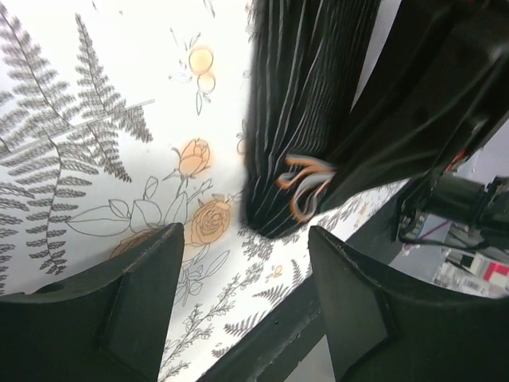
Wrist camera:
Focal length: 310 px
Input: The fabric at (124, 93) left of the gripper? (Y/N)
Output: Y
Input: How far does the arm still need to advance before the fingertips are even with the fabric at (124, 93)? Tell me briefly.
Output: Along the tool axis, the fabric at (124, 93) sits beyond the tool tip by 22 millimeters.
